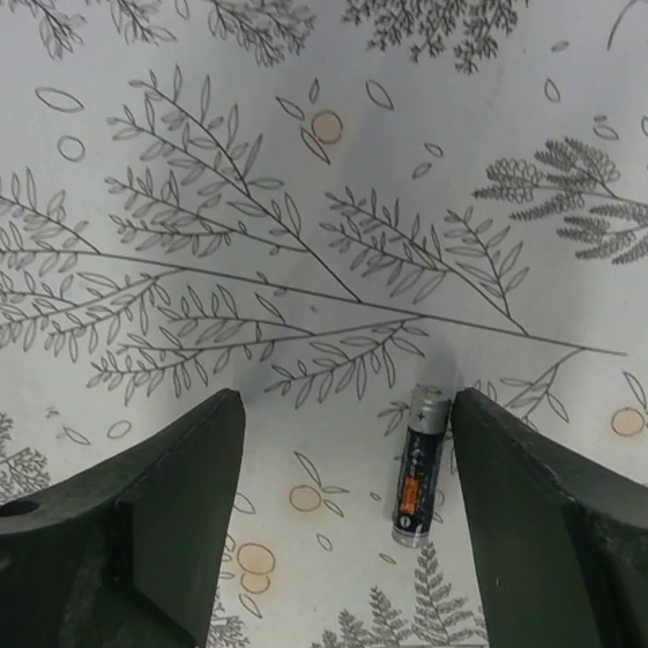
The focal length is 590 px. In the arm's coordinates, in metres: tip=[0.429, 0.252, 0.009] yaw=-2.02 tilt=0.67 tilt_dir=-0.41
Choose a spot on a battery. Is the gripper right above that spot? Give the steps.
Battery: pixel (420, 466)
Where the gripper would land: (347, 397)
Error right in the picture ≈ 0.020 m
Error up in the picture ≈ -0.018 m
Picture right, in the arm's axes = (cos(yaw), sin(yaw)) = (cos(-2.02), sin(-2.02)) = (-0.434, -0.901)
Picture up, in the arm's axes = (-sin(yaw), cos(yaw)) = (0.901, -0.434)
Move = error right * picture right + error up * picture up = 0.020 * (-0.434, -0.901) + (-0.018) * (0.901, -0.434) = (-0.025, -0.010) m
Target = tip + move = (0.429, 0.252) + (-0.025, -0.010) = (0.404, 0.242) m
Length of the move = sqrt((-0.025)^2 + (-0.010)^2) = 0.027 m
Lined up (within 0.02 m)? 0.027 >= 0.02, so no
